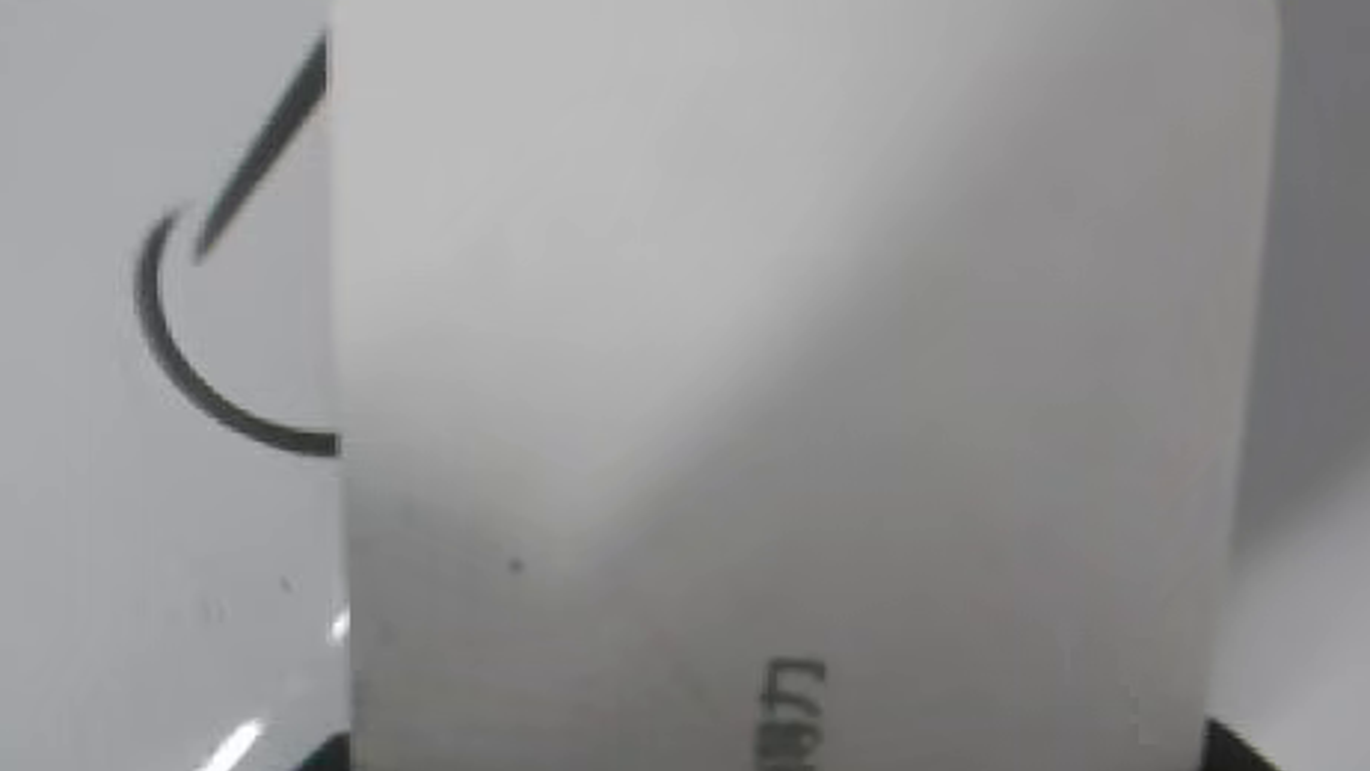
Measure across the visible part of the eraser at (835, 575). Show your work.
Real span: about 6.3 cm
Edges: (351, 575), (1223, 575)
Span in the image = 1223 - 351 = 872 px
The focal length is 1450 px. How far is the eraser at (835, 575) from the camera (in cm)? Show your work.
Distance from the camera = focal length * real span / span in the image = 1450 * 6.3 / 872 = 10.5 cm
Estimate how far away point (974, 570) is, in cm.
10.7
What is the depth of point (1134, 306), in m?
0.104
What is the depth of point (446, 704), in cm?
10.7
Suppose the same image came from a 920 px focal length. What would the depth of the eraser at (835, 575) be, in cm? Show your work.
Distance from the camera = focal length * real span / span in the image = 920 * 6.3 / 872 = 6.6 cm
